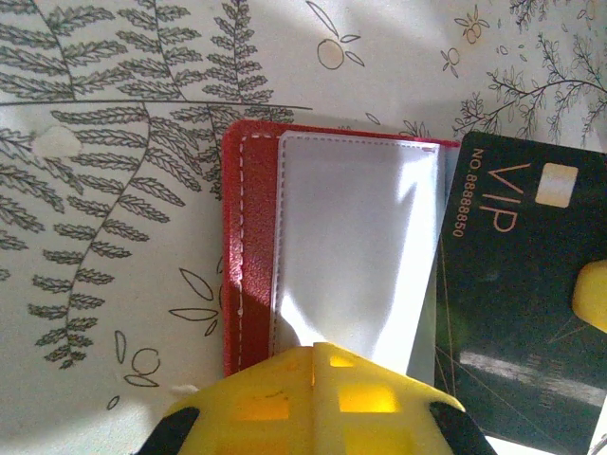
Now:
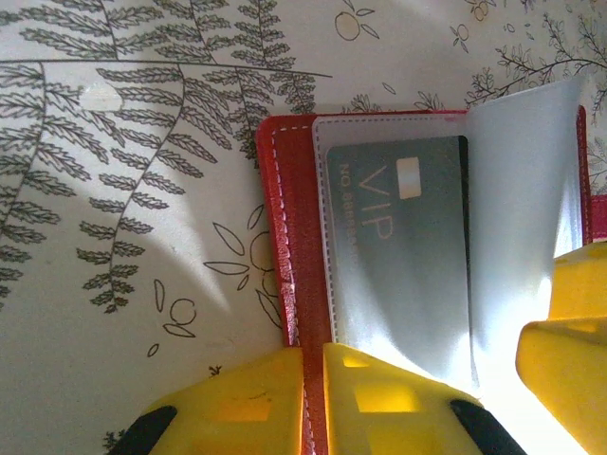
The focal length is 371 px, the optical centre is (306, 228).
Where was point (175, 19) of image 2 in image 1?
[141, 53]
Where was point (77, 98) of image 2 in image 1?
[28, 144]
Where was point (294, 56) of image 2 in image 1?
[272, 88]
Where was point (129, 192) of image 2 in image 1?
[87, 242]
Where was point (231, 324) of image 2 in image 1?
[198, 370]
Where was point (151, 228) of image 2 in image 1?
[111, 278]
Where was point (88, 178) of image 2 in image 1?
[42, 229]
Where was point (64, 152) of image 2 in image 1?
[14, 202]
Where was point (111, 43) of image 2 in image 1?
[67, 82]
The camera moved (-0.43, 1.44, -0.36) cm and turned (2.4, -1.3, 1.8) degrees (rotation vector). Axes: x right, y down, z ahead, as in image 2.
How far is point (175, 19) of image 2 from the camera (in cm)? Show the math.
Match in image 1: (141, 53)
Lens distortion: small
Corrected for the turn = (141, 53) rotated by (-2.4, 1.3, -1.8) degrees = (149, 78)
Parallax in y = 78 − 19 = 59 px
Pixels from centre = 78 − 228 = -150 px
Depth = (focal length × move down − pixels from centre × move ahead) / parallax = (371 × 1.44 − (-150) × (-0.36)) / 59 = (534.24 − 54) / 59 = 480.24 / 59 = 8.1 cm
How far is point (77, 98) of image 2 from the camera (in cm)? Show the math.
Match in image 1: (28, 144)
Lens distortion: small
Corrected for the turn = (28, 144) rotated by (-2.4, 1.3, -1.8) degrees = (41, 170)
Parallax in y = 170 − 98 = 72 px
Pixels from centre = 170 − 228 = -58 px
Depth = (focal length × move down − pixels from centre × move ahead) / parallax = (371 × 1.44 − (-58) × (-0.36)) / 72 = (534.24 − 20.88) / 72 = 513.36 / 72 = 7.1 cm
